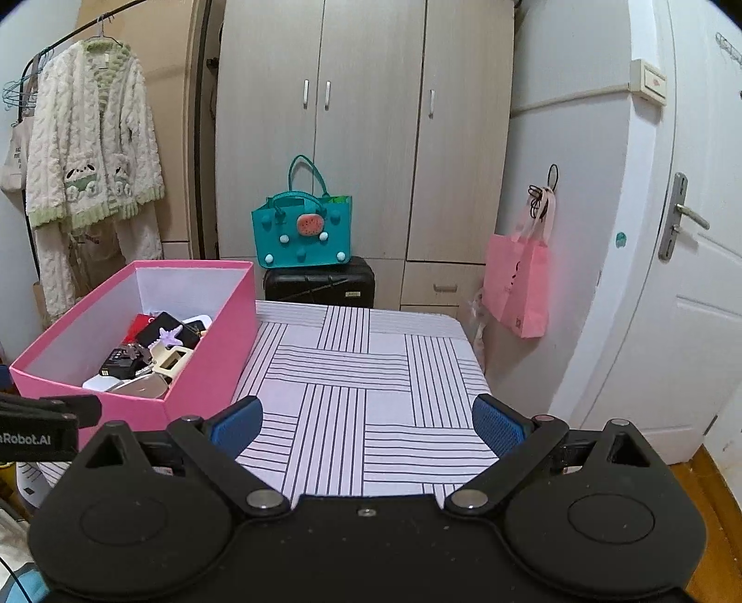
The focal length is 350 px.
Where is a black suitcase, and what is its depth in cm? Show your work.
Pixel: (348, 283)
Opposite edges: (264, 275), (374, 283)
Apparent size = sqrt((374 - 264)^2 + (283 - 275)^2) = 110 px
Actual size: about 35.4 cm
Depth = focal length * actual size / apparent size = 350 * 35.4 / 110 = 112.6 cm
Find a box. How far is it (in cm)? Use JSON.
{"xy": [73, 348], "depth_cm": 30.1}
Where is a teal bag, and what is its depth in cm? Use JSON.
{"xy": [300, 229], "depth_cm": 99.1}
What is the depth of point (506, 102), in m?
1.021
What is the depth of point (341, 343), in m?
0.498
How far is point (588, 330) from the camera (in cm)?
72.0
